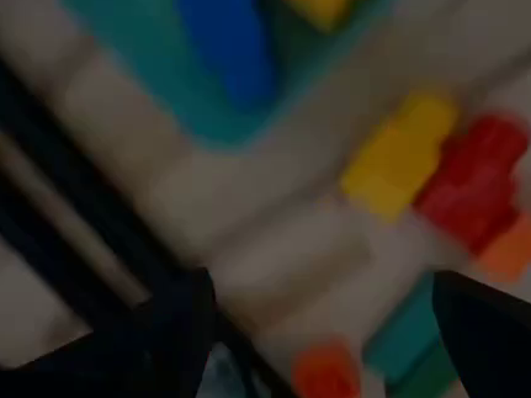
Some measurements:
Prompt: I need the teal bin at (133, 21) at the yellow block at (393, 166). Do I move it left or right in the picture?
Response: right

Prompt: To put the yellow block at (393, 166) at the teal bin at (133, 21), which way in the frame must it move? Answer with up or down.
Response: up

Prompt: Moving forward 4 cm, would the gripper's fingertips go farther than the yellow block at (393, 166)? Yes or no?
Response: No

